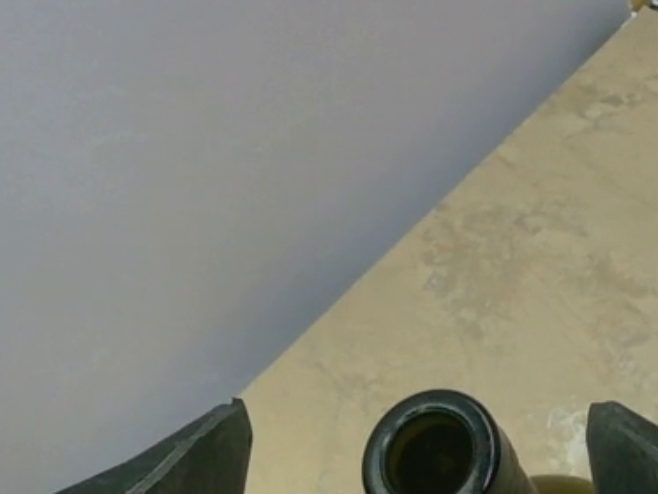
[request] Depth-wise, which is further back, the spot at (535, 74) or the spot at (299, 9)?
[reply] the spot at (535, 74)
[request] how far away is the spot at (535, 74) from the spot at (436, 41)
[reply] 119 millimetres
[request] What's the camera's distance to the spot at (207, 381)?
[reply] 609 millimetres
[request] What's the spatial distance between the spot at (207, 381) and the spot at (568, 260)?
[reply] 290 millimetres
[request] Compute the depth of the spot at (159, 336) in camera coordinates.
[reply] 571 millimetres
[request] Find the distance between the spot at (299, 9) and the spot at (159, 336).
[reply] 250 millimetres
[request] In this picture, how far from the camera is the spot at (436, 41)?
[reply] 587 millimetres
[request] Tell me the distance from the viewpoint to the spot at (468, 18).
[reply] 592 millimetres
